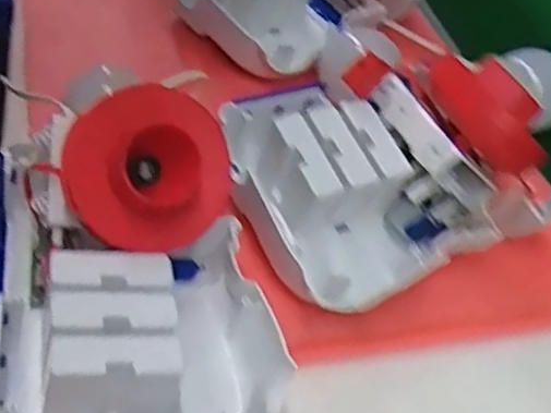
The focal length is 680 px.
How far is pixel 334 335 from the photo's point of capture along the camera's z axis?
0.40 m

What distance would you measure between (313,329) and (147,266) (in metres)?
0.11

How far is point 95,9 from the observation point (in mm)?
643

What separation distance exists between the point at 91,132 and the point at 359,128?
0.551 ft

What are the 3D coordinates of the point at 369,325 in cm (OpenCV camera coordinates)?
(5.4, 6.9, 40.8)

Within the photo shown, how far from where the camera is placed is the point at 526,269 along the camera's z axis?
458mm

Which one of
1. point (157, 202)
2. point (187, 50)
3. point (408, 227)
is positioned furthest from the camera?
point (187, 50)

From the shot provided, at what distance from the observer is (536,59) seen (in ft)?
1.74

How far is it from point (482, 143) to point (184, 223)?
0.20 meters

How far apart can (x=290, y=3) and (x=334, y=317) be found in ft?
0.90

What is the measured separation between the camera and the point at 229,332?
36.7cm

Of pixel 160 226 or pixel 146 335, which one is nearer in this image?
pixel 146 335

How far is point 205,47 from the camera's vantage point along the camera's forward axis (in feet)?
1.87

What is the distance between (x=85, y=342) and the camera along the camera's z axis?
0.30m

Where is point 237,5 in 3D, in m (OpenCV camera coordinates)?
(-0.031, -0.160, 0.536)

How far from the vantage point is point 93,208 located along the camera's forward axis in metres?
0.34

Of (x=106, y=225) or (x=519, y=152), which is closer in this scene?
(x=106, y=225)

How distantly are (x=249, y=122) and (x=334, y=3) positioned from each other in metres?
0.23

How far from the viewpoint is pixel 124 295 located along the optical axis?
320 mm

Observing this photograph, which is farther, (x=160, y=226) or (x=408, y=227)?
(x=408, y=227)

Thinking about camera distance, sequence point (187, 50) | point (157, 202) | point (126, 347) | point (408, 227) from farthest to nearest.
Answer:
1. point (187, 50)
2. point (408, 227)
3. point (157, 202)
4. point (126, 347)

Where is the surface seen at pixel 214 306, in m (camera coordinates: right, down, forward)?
(-0.034, 0.056, 0.381)

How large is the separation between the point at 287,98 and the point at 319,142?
44 mm
